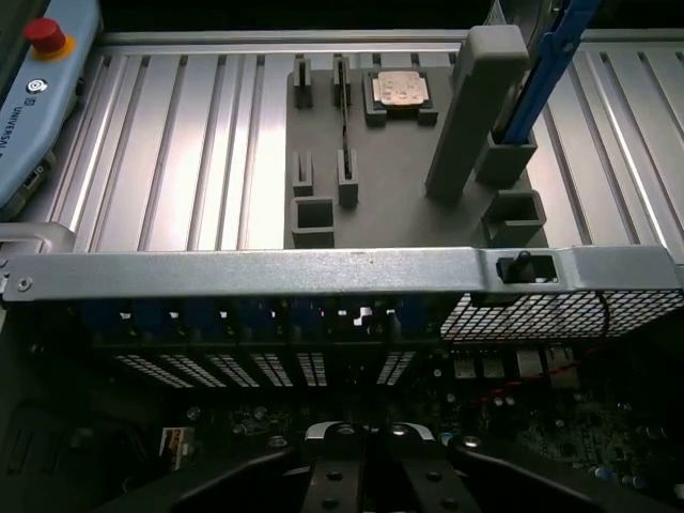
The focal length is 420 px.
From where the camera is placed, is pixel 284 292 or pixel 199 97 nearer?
pixel 284 292

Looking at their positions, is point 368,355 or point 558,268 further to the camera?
point 368,355

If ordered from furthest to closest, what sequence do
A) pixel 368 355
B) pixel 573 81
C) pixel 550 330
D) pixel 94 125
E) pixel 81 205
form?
pixel 573 81
pixel 94 125
pixel 81 205
pixel 550 330
pixel 368 355

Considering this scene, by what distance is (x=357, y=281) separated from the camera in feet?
0.46

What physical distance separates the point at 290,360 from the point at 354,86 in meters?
0.31

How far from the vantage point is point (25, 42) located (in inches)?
15.46

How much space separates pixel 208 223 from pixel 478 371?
0.786 ft

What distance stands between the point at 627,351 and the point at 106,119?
48.1cm

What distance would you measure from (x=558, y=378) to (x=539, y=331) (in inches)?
1.73

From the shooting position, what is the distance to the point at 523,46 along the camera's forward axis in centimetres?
23.4

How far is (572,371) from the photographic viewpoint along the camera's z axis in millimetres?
247

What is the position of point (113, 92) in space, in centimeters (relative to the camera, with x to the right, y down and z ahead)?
(-23.2, -17.3, 42.5)

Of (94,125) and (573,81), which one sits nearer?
(94,125)

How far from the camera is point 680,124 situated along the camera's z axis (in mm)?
402

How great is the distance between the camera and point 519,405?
10.37 inches

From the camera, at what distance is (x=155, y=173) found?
38.0 centimetres

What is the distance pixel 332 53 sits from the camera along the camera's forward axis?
0.45 metres

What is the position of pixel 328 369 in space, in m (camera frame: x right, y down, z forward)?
(-0.006, 0.055, 0.217)

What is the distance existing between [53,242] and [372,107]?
291 millimetres

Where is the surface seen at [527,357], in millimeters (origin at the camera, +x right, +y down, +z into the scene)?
(112, 58, 251)

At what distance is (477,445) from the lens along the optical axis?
0.10 metres

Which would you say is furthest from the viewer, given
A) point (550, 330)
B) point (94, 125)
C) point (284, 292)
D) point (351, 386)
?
point (94, 125)

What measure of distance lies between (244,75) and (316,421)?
355mm
